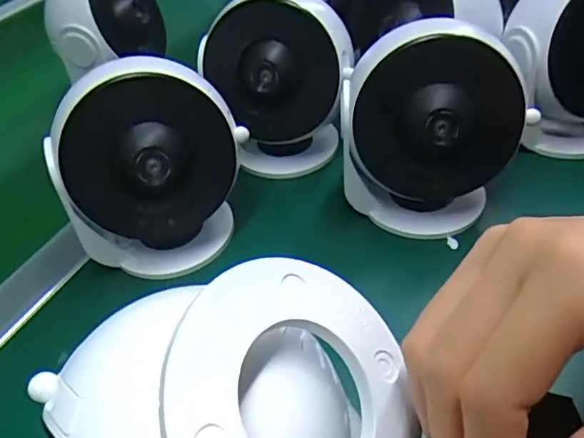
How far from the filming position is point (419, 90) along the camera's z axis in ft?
0.988

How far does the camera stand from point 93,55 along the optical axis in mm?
459

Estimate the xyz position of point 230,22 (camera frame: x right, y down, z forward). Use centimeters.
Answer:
(-4.2, -13.4, 36.6)

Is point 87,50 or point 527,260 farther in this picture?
point 87,50

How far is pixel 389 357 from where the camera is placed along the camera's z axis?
17.6 centimetres

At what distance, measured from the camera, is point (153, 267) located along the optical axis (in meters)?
0.344

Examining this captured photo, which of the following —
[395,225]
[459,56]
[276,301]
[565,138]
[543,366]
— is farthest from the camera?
[565,138]

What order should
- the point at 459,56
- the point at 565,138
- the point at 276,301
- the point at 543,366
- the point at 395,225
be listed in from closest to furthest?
1. the point at 543,366
2. the point at 276,301
3. the point at 459,56
4. the point at 395,225
5. the point at 565,138

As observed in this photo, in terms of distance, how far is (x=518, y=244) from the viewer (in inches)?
5.57

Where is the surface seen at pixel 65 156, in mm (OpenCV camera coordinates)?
(-125, -34, 296)

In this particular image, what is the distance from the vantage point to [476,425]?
5.04 inches

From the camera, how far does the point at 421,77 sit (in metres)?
0.299

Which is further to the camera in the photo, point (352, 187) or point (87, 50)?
point (87, 50)

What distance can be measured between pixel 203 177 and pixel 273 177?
0.104 meters

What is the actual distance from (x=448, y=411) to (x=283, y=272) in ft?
0.202

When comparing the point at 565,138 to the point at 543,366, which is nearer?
the point at 543,366

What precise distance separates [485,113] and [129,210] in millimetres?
210

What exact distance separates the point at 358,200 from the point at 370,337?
193mm

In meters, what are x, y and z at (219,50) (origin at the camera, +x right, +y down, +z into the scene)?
(-0.051, -0.119, 0.377)

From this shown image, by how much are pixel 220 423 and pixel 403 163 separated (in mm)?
224

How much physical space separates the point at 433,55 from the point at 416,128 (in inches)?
1.58

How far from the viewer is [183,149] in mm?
309

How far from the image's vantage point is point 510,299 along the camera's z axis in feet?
0.447
